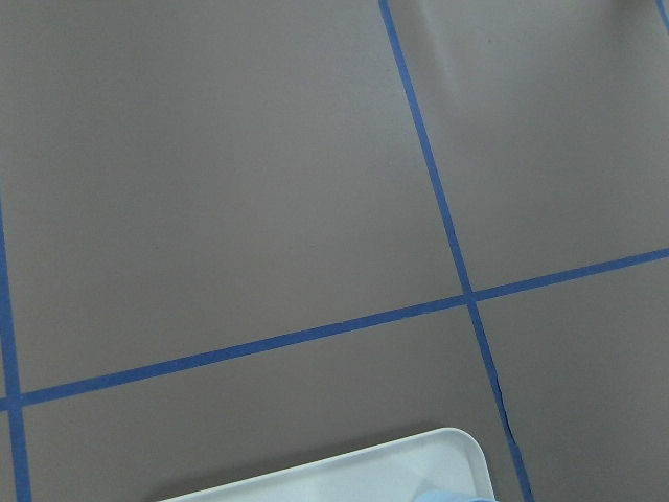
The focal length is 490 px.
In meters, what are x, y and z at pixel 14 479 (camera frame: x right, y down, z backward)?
(-0.242, 0.170, -0.363)

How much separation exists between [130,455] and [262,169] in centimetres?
27.0

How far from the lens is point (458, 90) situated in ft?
1.76

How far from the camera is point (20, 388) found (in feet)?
1.24

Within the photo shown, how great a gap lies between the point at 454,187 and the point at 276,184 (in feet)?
0.61

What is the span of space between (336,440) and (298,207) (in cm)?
21.3

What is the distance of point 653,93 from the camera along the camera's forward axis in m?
0.60

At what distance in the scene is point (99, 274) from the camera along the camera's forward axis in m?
0.41

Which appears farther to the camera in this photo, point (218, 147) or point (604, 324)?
point (604, 324)

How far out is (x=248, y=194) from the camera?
17.99 inches

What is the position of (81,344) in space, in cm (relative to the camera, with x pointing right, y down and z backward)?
(-20.7, 7.4, -39.6)

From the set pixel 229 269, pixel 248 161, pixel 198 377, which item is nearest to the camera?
pixel 198 377

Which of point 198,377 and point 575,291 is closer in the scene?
point 198,377

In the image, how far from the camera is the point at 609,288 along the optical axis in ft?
1.70

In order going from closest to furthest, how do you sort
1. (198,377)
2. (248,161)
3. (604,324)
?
(198,377) → (248,161) → (604,324)

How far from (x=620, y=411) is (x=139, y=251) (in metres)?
0.49

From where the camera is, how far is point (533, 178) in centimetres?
53.1

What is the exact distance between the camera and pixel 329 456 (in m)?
0.41

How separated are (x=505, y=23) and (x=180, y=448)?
22.50 inches

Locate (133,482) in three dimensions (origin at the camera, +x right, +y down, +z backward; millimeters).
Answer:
(-158, 179, -380)

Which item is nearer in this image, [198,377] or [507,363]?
[198,377]

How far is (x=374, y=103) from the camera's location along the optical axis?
51.1 centimetres

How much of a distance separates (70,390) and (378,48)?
1.458ft
